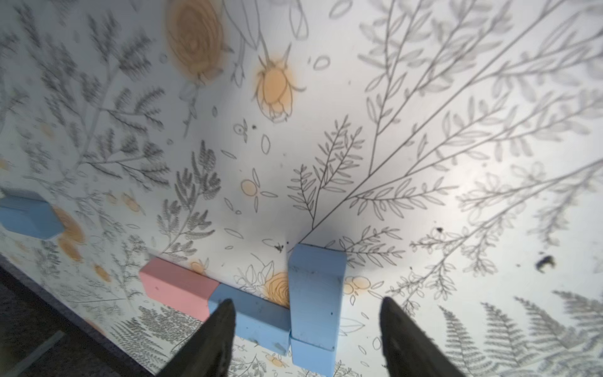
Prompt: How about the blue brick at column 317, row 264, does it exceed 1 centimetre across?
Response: yes

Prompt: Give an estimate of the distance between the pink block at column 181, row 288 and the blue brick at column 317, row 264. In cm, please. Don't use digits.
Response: eleven centimetres

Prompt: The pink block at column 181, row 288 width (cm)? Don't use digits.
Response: three centimetres

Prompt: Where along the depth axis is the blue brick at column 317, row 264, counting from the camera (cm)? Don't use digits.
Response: ten centimetres

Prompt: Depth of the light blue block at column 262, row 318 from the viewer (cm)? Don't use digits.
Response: fourteen centimetres

